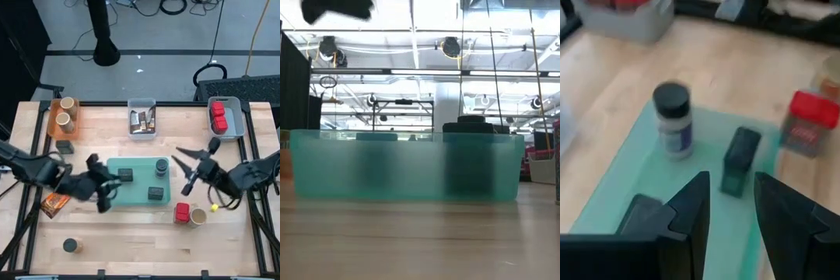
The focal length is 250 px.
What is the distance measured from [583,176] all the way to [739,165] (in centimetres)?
22.6

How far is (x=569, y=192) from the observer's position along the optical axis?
1.132 ft

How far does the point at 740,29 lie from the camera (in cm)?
57.7

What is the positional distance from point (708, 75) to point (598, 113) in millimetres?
210

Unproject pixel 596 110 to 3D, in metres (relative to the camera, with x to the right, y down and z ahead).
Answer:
(-0.174, -0.049, 0.431)

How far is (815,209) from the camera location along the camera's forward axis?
2.72 inches

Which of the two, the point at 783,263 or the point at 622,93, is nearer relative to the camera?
the point at 783,263

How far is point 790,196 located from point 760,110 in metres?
0.368

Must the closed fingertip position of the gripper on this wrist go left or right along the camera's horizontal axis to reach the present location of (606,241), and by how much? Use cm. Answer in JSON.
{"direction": "left", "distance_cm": 2.6}

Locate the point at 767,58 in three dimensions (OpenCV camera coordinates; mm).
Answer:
(139, -168, 517)

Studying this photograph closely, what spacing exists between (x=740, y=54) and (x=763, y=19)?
4.79 inches

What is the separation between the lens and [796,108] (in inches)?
12.81

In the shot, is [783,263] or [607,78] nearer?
[783,263]

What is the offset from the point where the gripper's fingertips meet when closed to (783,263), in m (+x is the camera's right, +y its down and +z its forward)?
(0.012, 0.016, -0.036)

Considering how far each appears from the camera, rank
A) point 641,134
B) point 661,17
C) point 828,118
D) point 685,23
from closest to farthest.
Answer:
point 828,118, point 641,134, point 661,17, point 685,23

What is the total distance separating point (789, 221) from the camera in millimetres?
67

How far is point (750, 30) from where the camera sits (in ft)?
1.888

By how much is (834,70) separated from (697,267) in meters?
0.343

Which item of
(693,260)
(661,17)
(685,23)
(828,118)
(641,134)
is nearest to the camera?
(693,260)

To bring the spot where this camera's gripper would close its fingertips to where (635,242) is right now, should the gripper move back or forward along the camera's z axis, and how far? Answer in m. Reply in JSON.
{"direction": "back", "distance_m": 0.073}

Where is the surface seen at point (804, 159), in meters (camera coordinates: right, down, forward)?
(0.158, 0.029, 0.375)

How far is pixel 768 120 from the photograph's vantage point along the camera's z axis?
1.373 ft

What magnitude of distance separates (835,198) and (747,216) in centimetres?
12.6

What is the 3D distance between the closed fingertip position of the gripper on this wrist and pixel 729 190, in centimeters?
22.3

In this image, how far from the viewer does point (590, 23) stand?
54.8 centimetres

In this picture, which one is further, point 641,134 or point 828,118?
point 641,134

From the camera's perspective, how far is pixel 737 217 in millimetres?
323
